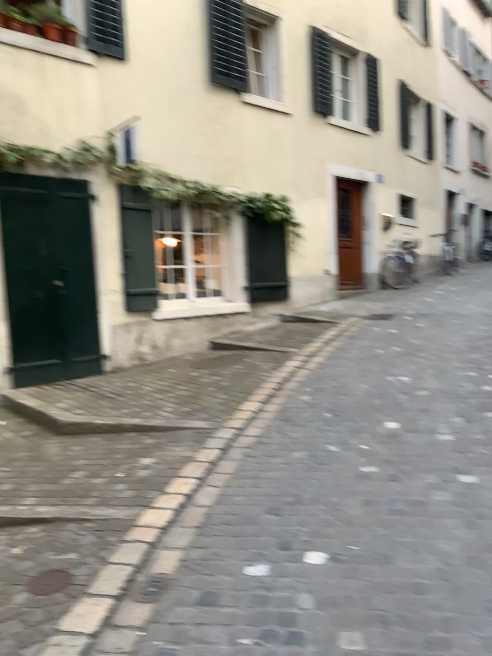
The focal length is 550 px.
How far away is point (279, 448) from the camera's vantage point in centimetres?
380

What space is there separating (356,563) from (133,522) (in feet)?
3.94

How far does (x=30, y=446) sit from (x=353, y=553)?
2793 mm

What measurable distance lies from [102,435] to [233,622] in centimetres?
245

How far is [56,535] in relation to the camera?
286 centimetres

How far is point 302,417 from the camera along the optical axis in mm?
4336

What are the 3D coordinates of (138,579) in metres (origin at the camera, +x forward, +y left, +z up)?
(2.47, 0.49, -1.14)

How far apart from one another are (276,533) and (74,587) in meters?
0.97

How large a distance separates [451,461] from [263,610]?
5.35 feet

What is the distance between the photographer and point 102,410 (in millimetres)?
4816

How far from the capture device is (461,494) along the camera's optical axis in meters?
2.91

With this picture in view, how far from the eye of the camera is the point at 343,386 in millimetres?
4984

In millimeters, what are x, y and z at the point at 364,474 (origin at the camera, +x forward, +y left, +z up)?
(3273, -695, -881)

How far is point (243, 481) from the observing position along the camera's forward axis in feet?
11.0

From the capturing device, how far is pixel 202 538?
2771mm

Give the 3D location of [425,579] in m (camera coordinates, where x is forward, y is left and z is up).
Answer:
(2.29, -0.74, -1.05)

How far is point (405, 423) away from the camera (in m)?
3.98
